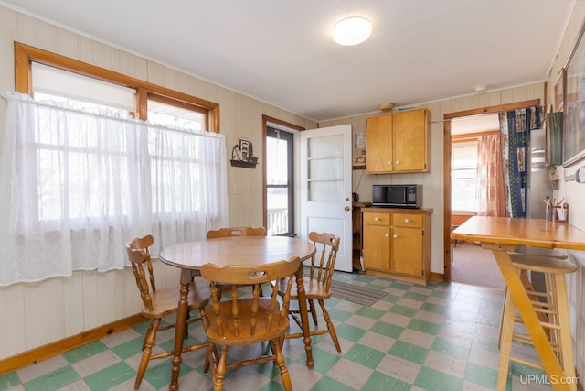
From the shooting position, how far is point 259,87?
3.21 meters

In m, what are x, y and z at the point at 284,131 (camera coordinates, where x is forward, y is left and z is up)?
(4.35, 0.12, 1.02)

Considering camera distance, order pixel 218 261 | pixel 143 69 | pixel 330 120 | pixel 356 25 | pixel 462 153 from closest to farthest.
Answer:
1. pixel 218 261
2. pixel 356 25
3. pixel 143 69
4. pixel 330 120
5. pixel 462 153

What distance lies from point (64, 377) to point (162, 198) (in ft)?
4.59

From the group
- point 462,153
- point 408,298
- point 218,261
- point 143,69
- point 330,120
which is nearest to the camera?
point 218,261

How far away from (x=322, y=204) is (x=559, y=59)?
9.50 feet

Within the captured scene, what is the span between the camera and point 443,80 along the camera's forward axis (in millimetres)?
2996

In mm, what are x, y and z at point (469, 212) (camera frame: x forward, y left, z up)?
(6078, -3948, -388)

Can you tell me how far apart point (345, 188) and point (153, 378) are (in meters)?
3.07

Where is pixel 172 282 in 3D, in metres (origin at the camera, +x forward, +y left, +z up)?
(2.68, 1.18, -0.85)

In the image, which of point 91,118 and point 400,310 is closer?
point 91,118

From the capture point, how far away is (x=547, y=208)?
78.2 inches

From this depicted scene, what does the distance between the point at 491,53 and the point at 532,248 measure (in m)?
1.82

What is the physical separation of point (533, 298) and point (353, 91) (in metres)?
2.62

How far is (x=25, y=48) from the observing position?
185cm

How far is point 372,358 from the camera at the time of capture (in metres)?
1.91

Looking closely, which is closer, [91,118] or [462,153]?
[91,118]

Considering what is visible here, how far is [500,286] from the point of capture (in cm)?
338

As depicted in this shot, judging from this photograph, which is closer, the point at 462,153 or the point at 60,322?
the point at 60,322

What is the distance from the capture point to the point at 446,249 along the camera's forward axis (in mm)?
3625

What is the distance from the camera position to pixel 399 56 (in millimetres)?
2441

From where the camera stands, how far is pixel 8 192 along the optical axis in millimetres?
1765

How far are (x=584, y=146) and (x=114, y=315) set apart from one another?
11.1 ft
